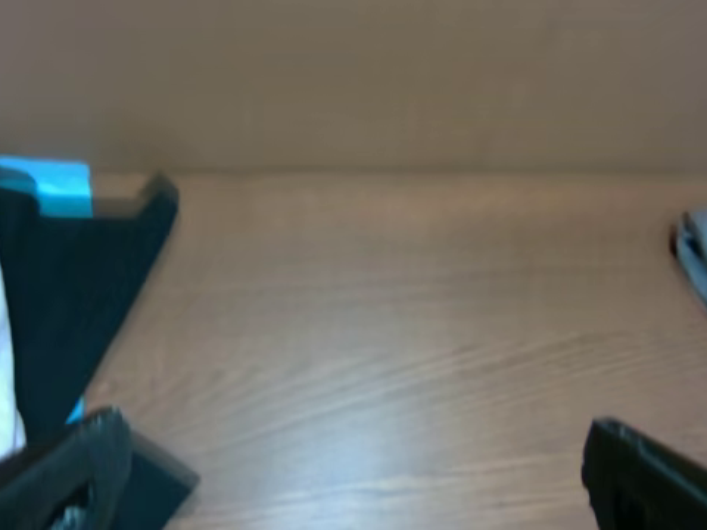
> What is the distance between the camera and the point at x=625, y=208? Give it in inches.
It's 27.5 inches away.
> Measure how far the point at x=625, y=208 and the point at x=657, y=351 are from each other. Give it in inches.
It's about 9.0 inches.
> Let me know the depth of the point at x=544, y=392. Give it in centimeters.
Estimated at 51.9 centimeters.
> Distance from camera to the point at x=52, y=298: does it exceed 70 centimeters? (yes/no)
No
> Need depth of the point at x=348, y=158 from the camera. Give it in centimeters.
I'd say 62.0 centimeters.
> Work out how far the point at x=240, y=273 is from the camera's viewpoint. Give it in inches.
It's roughly 20.8 inches from the lens.
